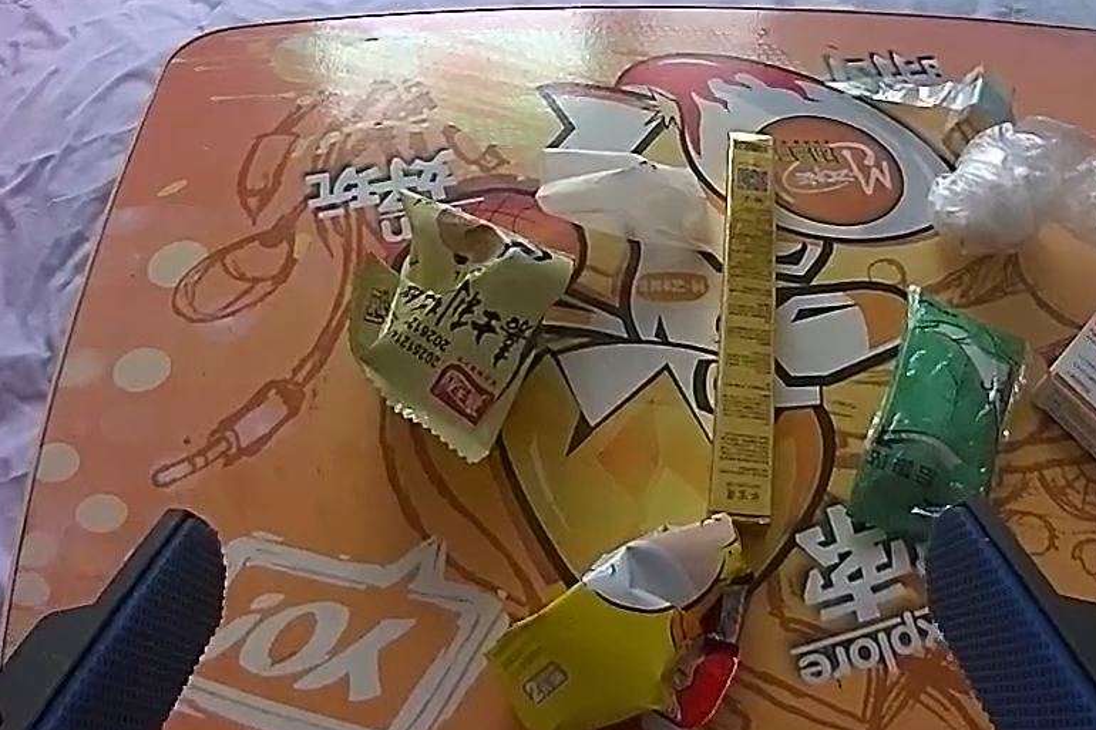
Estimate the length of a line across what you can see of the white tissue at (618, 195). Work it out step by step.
Real span: about 6.0 cm
Edge pixels: (544, 183), (715, 211)
Span in the image = sqrt((715 - 544)^2 + (211 - 183)^2) = 173 px
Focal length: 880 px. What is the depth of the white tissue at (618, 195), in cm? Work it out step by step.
Distance = focal length * real span / span in the image = 880 * 6.0 / 173 = 30.5 cm
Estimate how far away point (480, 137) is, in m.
0.33
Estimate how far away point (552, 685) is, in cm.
18.2
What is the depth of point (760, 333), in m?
0.26
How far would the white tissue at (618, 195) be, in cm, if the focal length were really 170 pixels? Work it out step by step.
Distance = focal length * real span / span in the image = 170 * 6.0 / 173 = 5.9 cm
